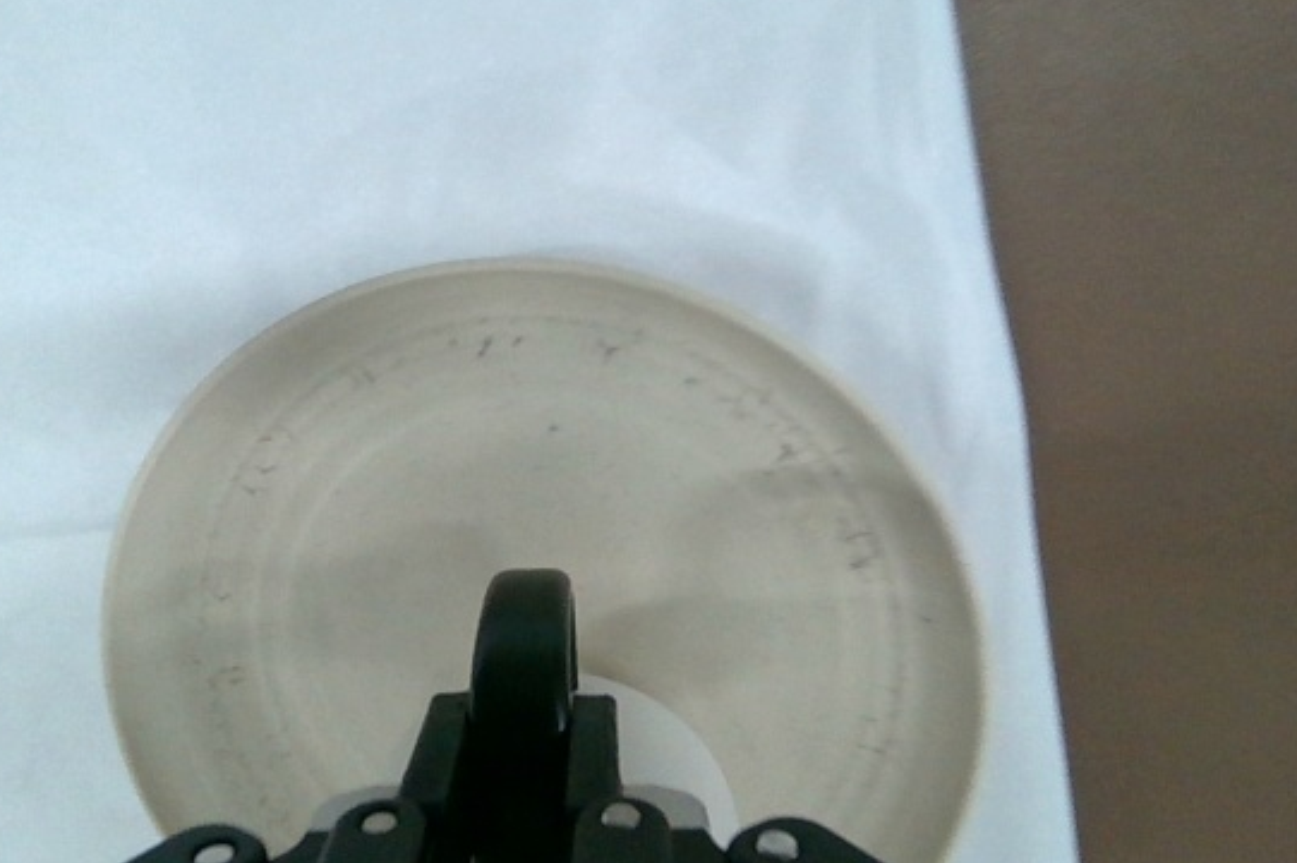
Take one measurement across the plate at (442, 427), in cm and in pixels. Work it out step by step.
Physical span ≈ 22.6 cm
Opposite edges: (115, 542), (965, 580)
Span in pixels = √((965 − 115)² + (580 − 542)²) = 851 px
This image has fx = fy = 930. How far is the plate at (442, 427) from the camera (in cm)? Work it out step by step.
Distance from the camera = focal length × physical span / span in pixels = 930 × 22.6 / 851 = 24.7 cm
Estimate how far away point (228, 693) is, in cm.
26.3
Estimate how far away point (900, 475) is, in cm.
23.4
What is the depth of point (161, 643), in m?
0.259
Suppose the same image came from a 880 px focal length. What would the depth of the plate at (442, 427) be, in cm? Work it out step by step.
Distance from the camera = focal length × physical span / span in pixels = 880 × 22.6 / 851 = 23.4 cm
